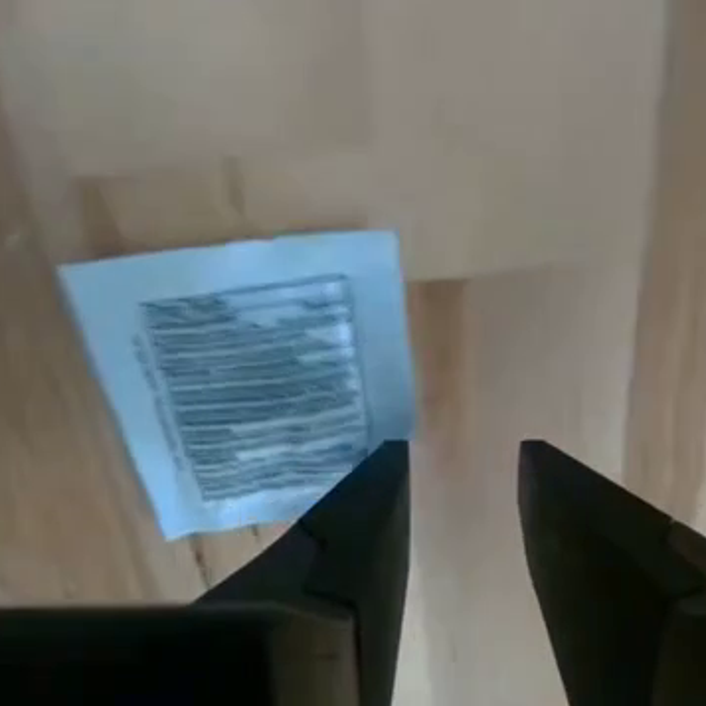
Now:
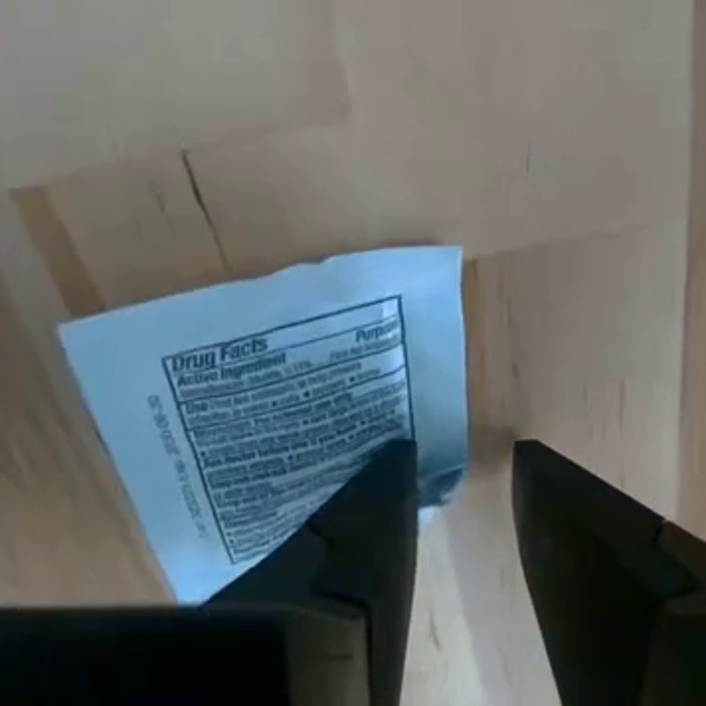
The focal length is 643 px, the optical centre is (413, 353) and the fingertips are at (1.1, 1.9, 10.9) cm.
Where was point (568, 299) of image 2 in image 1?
[530, 318]
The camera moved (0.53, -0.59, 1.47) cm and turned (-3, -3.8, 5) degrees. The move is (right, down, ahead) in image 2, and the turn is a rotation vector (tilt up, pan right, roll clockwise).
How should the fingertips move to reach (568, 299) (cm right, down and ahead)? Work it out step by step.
Match in image 1: (530, 318)
Lens distortion: small
With the camera's turn undone = (530, 318) rotated by (3, 3.8, -5) degrees = (570, 271)
Shift in y = 271 - 299 = -28 px
Pixels from centre = 271 - 353 = -82 px
Depth = (focal length × move down - pixels from centre × move ahead) / shift = (643 × (-0.59) - (-82) × 1.47) / (-28) = (-379.37 - (-120.54)) / (-28) = -258.83 / (-28) = 9.2 cm
Right of the camera = (x - centre x) × depth / focal length = (568 - 413) × 9.2 / 643 = 2.2 cm
Down from the camera = (y - centre y) × depth / focal length = (299 - 353) × 9.2 / 643 = -0.8 cm
From the fingertips = (right, down, depth) - fingertips = (2.2, -0.8, 9.2) - (1.1, 1.9, 10.9) = (1.1, -2.7, -1.7) cm
Between the fingers? no
